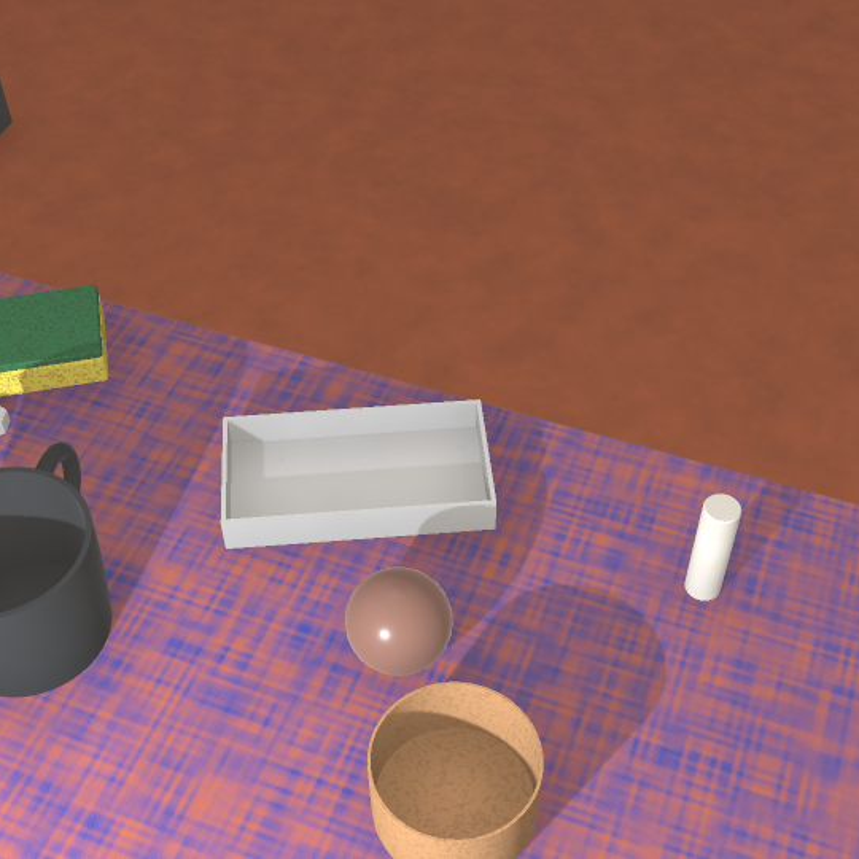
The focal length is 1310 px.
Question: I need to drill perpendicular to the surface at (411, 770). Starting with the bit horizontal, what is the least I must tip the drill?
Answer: 90°

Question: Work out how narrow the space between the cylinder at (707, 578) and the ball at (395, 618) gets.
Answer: 13.7 centimetres

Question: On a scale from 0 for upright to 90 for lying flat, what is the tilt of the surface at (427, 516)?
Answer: 2°

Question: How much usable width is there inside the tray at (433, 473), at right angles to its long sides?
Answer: 7.6 centimetres

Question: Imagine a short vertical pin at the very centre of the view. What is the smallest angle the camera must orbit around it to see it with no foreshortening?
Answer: 48°

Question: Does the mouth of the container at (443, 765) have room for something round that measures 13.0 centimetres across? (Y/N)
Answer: N

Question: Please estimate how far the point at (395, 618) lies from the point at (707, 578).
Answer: 17.8 centimetres

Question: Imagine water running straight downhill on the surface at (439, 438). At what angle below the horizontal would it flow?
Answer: 1°

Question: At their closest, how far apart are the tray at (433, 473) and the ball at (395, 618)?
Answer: 4.9 centimetres

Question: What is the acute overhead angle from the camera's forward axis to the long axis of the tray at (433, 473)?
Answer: 85°

